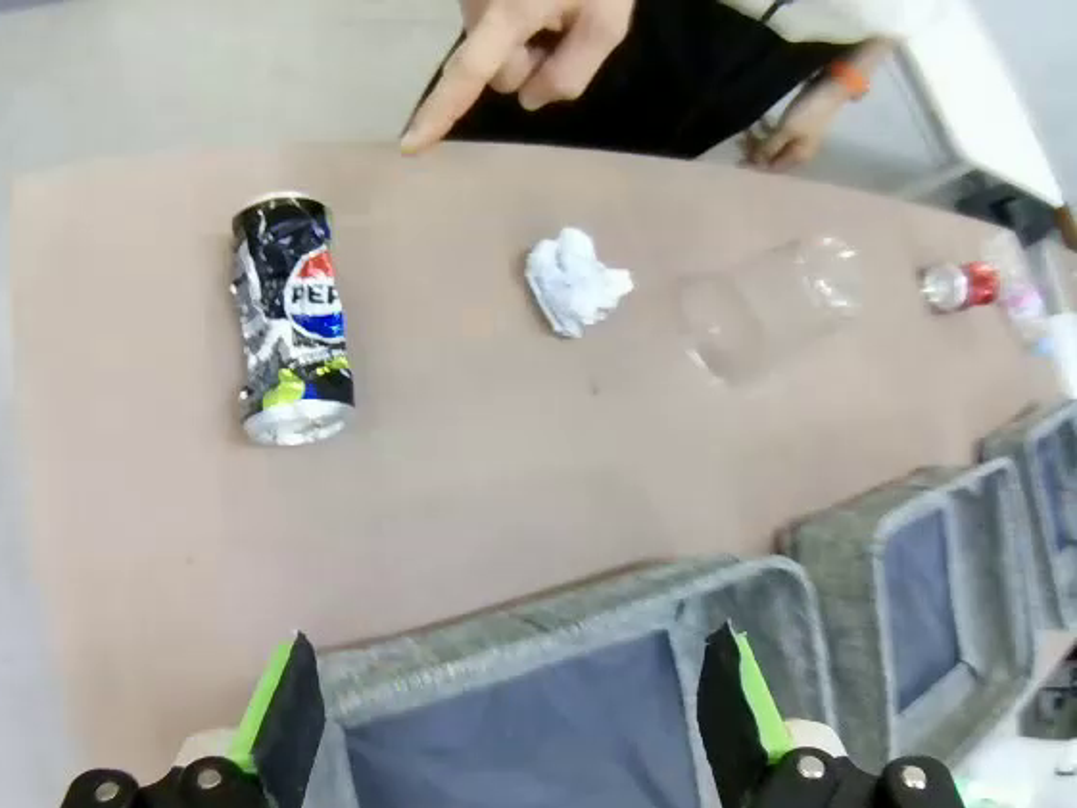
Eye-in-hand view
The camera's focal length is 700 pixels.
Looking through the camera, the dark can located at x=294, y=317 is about 12.1in away.
